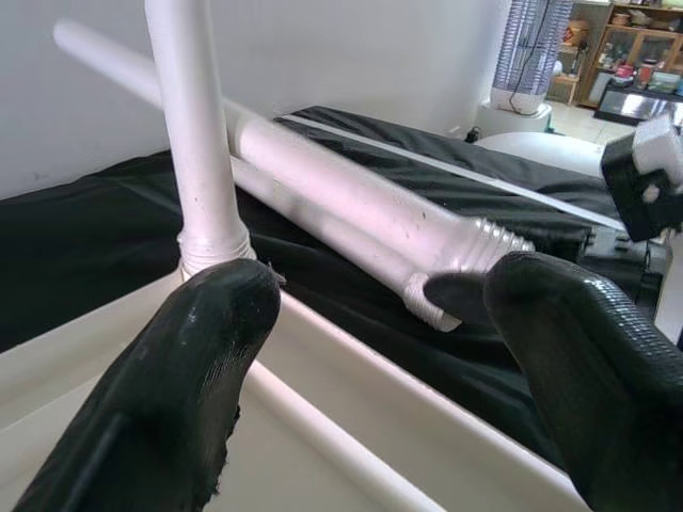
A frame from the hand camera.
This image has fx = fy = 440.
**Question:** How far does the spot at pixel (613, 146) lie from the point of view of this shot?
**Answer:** Approximately 20.7 centimetres.

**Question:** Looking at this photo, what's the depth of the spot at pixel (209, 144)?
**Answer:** Approximately 27.0 centimetres.

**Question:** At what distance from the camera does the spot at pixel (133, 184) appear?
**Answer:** Approximately 49.7 centimetres.

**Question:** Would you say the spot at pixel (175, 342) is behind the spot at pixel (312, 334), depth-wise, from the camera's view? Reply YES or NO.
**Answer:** NO.

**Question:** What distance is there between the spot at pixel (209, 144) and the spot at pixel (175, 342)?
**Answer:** Approximately 23.0 centimetres.

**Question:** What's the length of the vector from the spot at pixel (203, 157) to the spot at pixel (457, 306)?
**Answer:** Approximately 18.1 centimetres.

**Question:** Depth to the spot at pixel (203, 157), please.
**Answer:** Approximately 27.0 centimetres.

